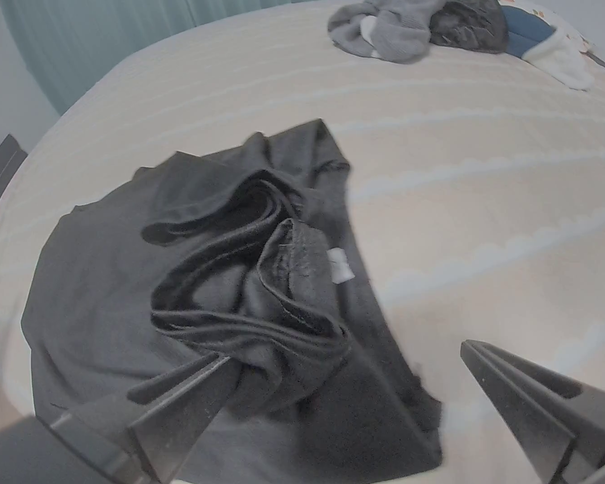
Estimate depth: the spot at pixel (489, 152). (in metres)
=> The camera is 0.154 metres from the spot at pixel (489, 152).
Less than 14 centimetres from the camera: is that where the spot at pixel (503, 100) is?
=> nope
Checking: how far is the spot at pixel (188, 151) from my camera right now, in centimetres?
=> The depth is 22.8 centimetres.
